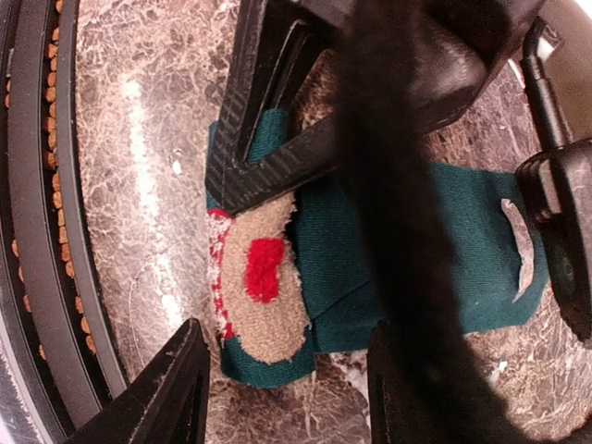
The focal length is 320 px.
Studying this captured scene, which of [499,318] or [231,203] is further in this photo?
[499,318]

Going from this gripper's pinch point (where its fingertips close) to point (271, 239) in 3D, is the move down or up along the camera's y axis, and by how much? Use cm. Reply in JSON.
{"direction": "up", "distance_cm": 2.5}

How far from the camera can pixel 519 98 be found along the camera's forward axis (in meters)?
0.14

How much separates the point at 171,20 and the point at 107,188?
7.8 centimetres

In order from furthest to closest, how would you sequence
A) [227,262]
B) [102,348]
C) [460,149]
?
[460,149] → [102,348] → [227,262]

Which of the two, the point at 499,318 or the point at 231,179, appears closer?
the point at 231,179

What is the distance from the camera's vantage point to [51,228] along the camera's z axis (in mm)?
109

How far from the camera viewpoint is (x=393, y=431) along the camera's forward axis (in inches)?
2.44

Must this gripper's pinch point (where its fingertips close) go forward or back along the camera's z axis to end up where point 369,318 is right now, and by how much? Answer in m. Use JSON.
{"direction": "forward", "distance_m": 0.031}

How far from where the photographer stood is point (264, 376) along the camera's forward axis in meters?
0.09

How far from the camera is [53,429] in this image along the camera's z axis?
102 millimetres

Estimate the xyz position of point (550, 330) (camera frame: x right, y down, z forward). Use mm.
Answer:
(157, 64, 136)

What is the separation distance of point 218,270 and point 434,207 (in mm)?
88

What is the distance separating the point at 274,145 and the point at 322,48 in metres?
0.04

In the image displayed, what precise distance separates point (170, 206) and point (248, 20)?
71mm

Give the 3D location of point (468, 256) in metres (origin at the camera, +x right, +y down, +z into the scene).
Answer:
(0.074, 0.014, 0.115)

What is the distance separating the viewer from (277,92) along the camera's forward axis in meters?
0.09

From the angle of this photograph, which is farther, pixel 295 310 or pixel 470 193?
pixel 470 193

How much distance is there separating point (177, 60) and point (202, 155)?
0.145ft

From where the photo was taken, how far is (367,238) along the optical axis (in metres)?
0.11

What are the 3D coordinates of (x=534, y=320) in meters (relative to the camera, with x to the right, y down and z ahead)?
(0.138, 0.054, 0.134)

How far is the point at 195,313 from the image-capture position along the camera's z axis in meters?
0.11

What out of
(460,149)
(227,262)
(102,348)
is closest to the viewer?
(227,262)

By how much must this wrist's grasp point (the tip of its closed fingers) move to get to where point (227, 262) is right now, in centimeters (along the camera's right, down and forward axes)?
(-1.8, -1.9, 0.7)

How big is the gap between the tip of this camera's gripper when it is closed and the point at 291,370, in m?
0.02

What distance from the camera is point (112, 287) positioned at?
0.11 meters

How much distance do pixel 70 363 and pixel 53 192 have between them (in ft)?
0.24
